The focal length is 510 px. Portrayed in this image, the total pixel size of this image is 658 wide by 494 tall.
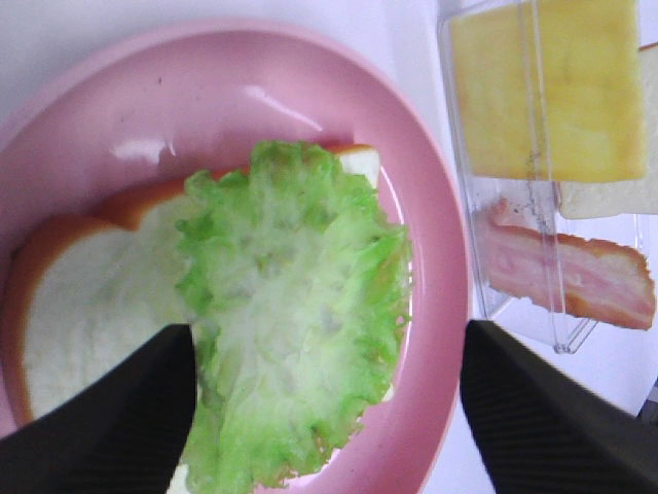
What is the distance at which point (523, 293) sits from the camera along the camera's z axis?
278 mm

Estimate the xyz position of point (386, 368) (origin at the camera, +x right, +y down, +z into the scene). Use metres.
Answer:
(0.023, 0.057, 0.201)

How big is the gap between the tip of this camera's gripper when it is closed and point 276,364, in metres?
0.052

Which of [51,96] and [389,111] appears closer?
[51,96]

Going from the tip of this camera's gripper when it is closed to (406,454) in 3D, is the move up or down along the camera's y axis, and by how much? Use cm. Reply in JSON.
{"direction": "down", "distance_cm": 7.1}

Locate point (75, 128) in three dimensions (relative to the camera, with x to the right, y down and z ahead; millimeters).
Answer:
(-66, -25, 134)

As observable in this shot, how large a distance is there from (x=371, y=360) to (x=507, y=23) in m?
0.157

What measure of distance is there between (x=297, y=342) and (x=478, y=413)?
0.075 metres

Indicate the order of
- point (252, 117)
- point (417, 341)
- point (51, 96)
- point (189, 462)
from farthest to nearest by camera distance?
point (417, 341), point (252, 117), point (189, 462), point (51, 96)

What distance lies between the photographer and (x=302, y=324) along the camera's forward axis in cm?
17.3

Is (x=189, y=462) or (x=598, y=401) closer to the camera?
(x=598, y=401)

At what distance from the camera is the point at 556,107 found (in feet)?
0.736

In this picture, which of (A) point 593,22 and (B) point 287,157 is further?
(A) point 593,22

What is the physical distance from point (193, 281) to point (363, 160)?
80 millimetres

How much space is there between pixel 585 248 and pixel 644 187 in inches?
4.10

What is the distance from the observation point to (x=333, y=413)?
0.616ft

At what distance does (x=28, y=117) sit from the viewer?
0.112 metres

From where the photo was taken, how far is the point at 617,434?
0.237ft

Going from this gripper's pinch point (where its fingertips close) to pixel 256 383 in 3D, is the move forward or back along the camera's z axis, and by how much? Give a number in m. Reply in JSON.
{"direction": "forward", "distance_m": 0.042}

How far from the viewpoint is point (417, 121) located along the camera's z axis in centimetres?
19.6

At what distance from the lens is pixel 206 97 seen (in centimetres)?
16.2

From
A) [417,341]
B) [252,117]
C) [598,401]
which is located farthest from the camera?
[417,341]

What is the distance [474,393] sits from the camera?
11.2 cm

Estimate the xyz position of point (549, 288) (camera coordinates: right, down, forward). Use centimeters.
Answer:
(11.3, 3.3, 26.0)

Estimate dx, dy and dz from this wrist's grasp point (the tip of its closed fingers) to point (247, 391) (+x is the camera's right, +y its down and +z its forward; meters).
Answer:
(-0.025, 0.021, 0.040)

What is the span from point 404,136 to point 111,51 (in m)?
0.115
